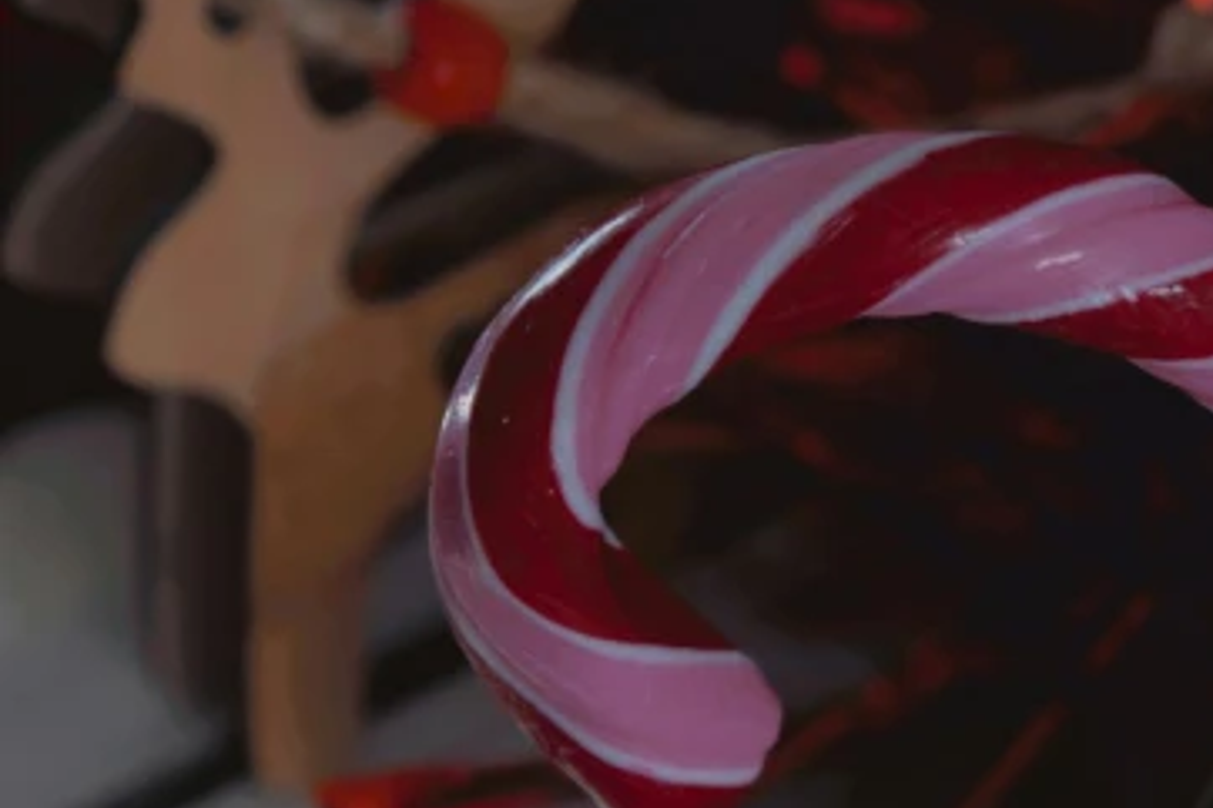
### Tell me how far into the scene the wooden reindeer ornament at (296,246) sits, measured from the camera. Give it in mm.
Around 297 mm.

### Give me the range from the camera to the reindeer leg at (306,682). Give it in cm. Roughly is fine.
It's roughly 31 cm from the lens.

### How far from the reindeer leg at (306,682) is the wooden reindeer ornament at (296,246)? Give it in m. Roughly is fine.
Roughly 0.04 m.

